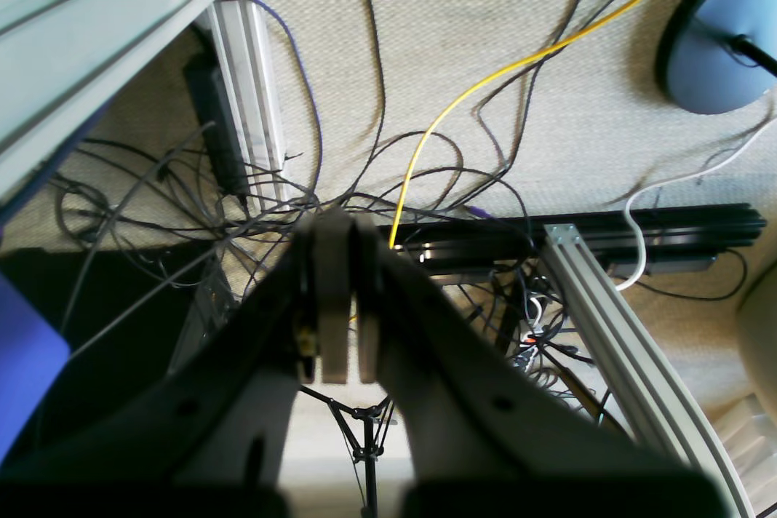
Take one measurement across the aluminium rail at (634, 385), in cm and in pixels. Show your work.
Real size ≈ 8.9 cm
Edges: (615, 398), (669, 362)
Size in pixels = √((669 − 615)² + (398 − 362)²) = 65 px
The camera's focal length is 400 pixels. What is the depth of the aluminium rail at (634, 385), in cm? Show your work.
Distance from the camera = focal length × real size ÷ size in pixels = 400 × 8.9 ÷ 65 = 54.8 cm
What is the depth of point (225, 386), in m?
0.06
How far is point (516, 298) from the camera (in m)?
0.84
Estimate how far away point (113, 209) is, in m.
0.76
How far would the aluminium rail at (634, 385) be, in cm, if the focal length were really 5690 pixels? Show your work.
Distance from the camera = focal length × real size ÷ size in pixels = 5690 × 8.9 ÷ 65 = 779.1 cm
